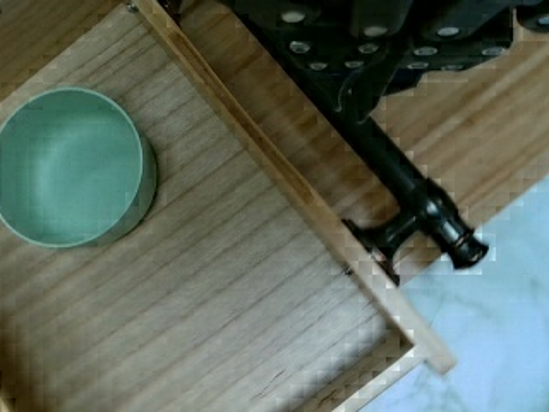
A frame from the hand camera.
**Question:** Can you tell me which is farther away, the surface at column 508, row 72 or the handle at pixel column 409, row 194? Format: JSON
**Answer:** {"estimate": "surface at column 508, row 72"}

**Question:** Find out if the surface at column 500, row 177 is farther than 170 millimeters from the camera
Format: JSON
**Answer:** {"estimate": true}

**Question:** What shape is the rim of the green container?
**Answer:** Round

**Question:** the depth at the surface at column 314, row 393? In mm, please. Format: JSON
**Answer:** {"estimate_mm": 373}

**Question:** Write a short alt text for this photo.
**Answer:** A robot gripper beside the dark handle of a wooden drawer with a green container inside.

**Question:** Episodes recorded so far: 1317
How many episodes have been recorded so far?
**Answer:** 1317 episodes

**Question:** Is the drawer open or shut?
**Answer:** The drawer is open.

